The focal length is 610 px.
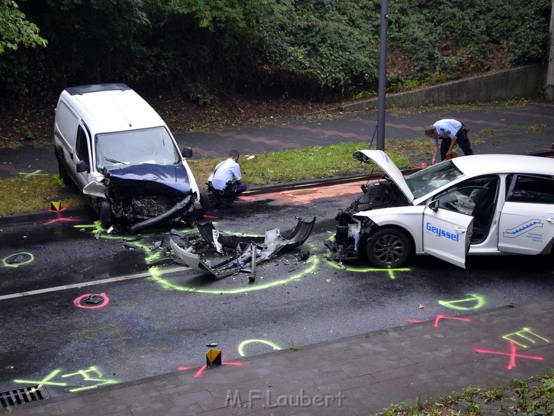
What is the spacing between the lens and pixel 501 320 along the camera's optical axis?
7.62 meters

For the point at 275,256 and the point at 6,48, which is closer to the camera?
the point at 275,256

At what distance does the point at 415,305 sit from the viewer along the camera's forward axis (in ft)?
26.9

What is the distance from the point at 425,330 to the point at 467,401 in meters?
1.81

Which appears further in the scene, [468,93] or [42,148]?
[468,93]

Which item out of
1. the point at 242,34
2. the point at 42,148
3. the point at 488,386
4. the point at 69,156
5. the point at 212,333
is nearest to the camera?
the point at 488,386

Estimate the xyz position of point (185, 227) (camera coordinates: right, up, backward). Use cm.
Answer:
(-169, -36, -1118)

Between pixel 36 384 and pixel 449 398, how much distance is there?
4267 mm

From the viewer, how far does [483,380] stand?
20.2ft

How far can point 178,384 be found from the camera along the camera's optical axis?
247 inches

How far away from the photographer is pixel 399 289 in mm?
8659

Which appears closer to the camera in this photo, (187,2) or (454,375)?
(454,375)

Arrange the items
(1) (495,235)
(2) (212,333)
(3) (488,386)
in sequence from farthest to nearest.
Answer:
1. (1) (495,235)
2. (2) (212,333)
3. (3) (488,386)

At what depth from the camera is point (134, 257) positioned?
9872 mm

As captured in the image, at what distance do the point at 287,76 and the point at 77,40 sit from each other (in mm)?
7319

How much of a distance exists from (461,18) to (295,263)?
63.0ft

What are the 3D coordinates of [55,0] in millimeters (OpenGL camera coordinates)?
(-6233, 5847, -17153)

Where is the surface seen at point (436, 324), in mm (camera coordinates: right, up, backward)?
(2016, -1466, -7625)

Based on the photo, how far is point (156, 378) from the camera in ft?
21.1

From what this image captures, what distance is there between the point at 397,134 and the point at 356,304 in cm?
1094

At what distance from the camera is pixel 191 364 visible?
6.82m

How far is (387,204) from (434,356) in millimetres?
3182

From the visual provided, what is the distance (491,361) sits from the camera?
21.7 ft
